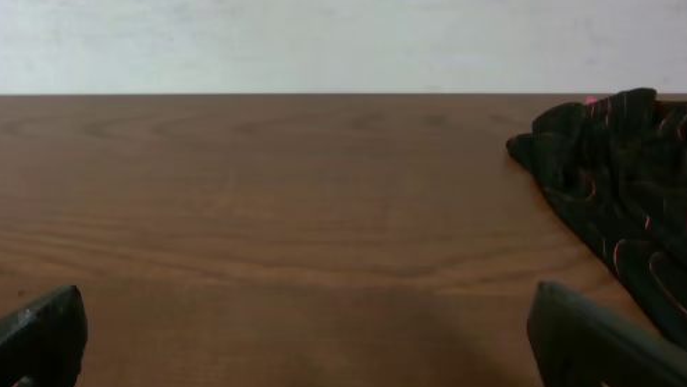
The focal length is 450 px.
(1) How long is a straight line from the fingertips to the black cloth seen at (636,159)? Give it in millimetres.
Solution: roughly 450 mm
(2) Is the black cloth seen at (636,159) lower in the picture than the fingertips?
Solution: no
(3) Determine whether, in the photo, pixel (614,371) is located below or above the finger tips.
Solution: below
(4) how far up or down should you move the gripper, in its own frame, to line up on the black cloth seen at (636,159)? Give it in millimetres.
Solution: down by 106 mm
